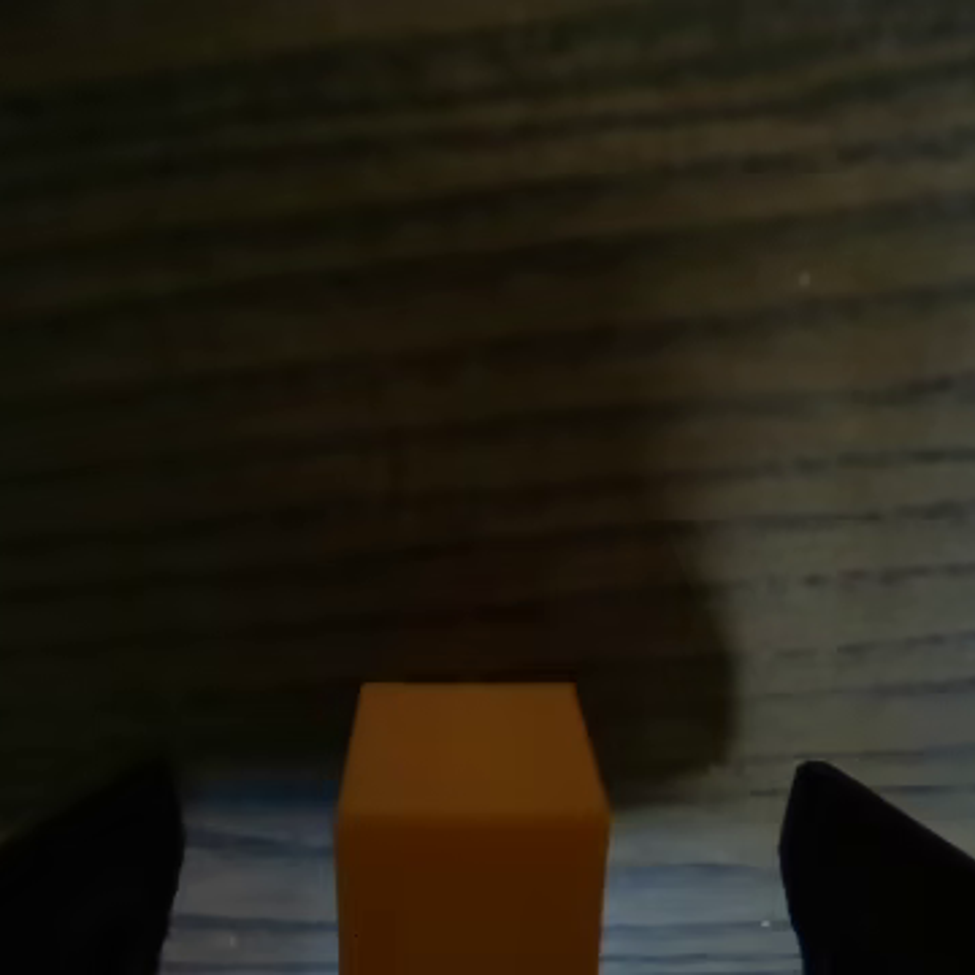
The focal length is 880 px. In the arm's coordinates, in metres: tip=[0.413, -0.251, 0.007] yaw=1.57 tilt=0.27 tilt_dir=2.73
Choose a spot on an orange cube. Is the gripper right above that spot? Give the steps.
Orange cube: pixel (469, 808)
Where the gripper would land: (473, 814)
Gap right in the picture: about -0.001 m
Gap up in the picture: about 0.008 m
Picture right, in the arm's axes = (cos(yaw), sin(yaw)) = (cos(1.57), sin(1.57)) = (0.001, 1.000)
Picture up, in the arm's axes = (-sin(yaw), cos(yaw)) = (-1.000, 0.001)
Move = gap right * picture right + gap up * picture up = -0.001 * (0.001, 1.000) + 0.008 * (-1.000, 0.001) = (-0.008, -0.001) m
New position = tip + move = (0.413, -0.251) + (-0.008, -0.001) = (0.405, -0.252) m
Length of the move = sqrt((-0.008)^2 + (-0.001)^2) = 0.008 m
Lined up (within 0.02 m)? 0.008 < 0.02, so yes
